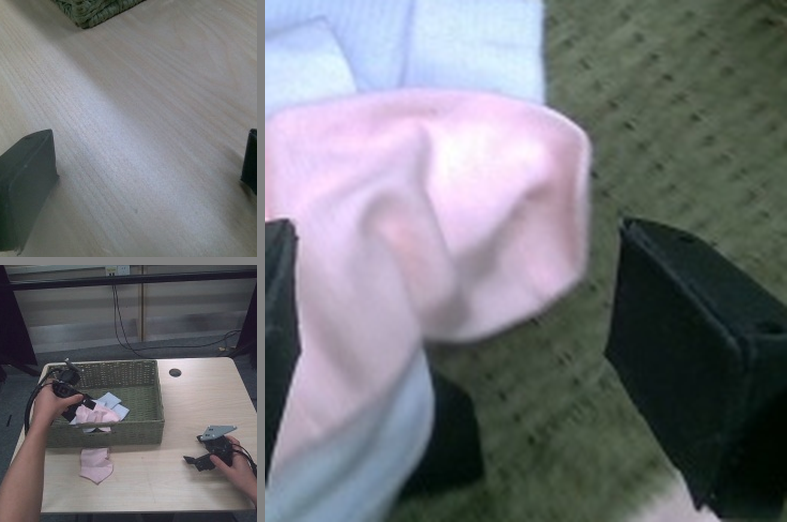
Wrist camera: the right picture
Question: What's the straight distance from the pink sock seen at (418, 189) over to the spot at (564, 174)? A rough figure will do.
Answer: 0.05 m

Question: The pink sock seen at (418, 189) further away than the spot at (564, 174)? Reply YES or NO.
Answer: NO

Question: The spot at (454, 508) is it farther from camera than the spot at (664, 514)? Reply YES or NO.
Answer: YES

Question: If I'm looking through this camera, how far away is the spot at (612, 450)? A rough figure will do.
Answer: 0.20 m

Question: How far away does the spot at (324, 292) sit from the point where this was shot? A rough figure will do.
Answer: 0.17 m

Question: How far off is the spot at (470, 274) from the spot at (324, 292)? A rough figure will do.
Answer: 0.05 m

Question: Estimate depth: the spot at (470, 274). A rough figure will do.
Answer: 0.21 m

Question: In three-dimensional space, how far apart are the spot at (536, 284) and the spot at (612, 450)? A rough figure will do.
Answer: 0.06 m

